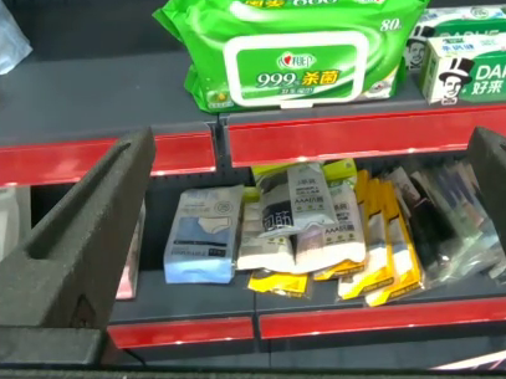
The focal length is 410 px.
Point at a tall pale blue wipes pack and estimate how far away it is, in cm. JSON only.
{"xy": [200, 244], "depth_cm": 72.6}
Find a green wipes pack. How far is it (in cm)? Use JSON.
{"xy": [295, 44], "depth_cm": 32.3}
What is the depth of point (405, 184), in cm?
77.0
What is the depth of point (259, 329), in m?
0.68
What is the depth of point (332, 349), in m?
0.95
